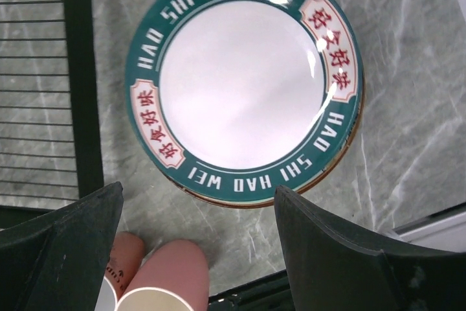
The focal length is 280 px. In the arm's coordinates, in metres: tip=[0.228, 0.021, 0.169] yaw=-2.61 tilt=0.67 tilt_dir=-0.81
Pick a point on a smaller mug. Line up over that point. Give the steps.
Smaller mug: at (127, 254)
Going straight down, the gripper lands at: (225, 146)
Offset right in the picture ≈ -0.105 m
Offset up in the picture ≈ -0.121 m
Picture right, in the arm's axes = (cos(yaw), sin(yaw)) = (cos(-2.61), sin(-2.61)) = (-0.862, -0.507)
Picture up, in the arm's axes = (-sin(yaw), cos(yaw)) = (0.507, -0.862)
Move = offset right * picture right + offset up * picture up = -0.105 * (-0.862, -0.507) + (-0.121) * (0.507, -0.862) = (0.029, 0.158) m
Target = tip + move = (0.228, 0.021) + (0.029, 0.158) = (0.257, 0.179) m
Distance to move = sqrt(0.029^2 + 0.158^2) = 0.161 m
Lined up before moving (within 0.02 m)? 0.161 >= 0.02, so no
